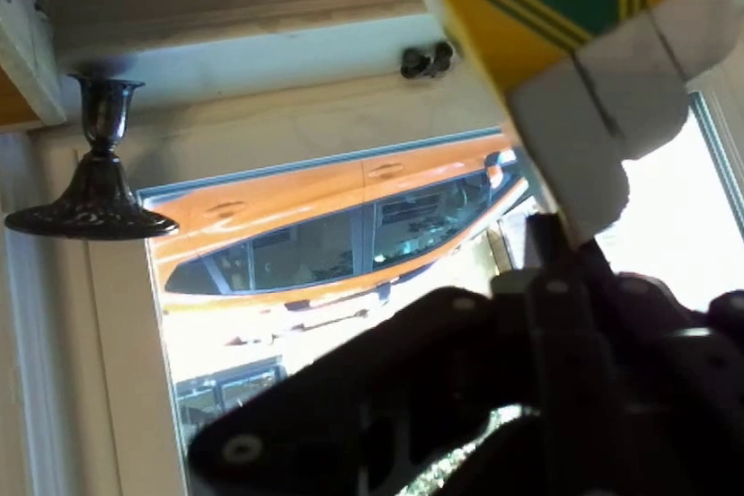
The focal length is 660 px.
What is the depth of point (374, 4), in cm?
43.9
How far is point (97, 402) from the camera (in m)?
0.407
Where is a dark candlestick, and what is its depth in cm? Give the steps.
Pixel: (93, 172)
Endpoints: (90, 240), (105, 76)
Span in the image = sqrt((105 - 90)**2 + (240 - 76)**2) = 165 px
True span ~ 9.8 cm
Distance from the camera = focal length * true span / span in the image = 660 * 9.8 / 165 = 39.2 cm
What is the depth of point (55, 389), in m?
0.390
